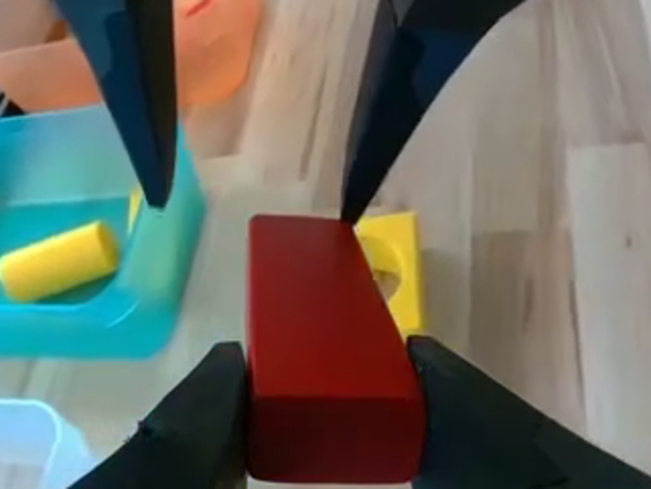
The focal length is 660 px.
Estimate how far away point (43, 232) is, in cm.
40.7
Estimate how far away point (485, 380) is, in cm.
8.9
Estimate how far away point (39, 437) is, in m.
0.293
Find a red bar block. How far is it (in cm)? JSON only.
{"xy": [337, 408], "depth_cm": 9.0}
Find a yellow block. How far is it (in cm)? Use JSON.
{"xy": [388, 232], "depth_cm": 29.1}
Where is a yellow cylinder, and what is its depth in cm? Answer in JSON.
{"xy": [63, 262], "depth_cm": 35.4}
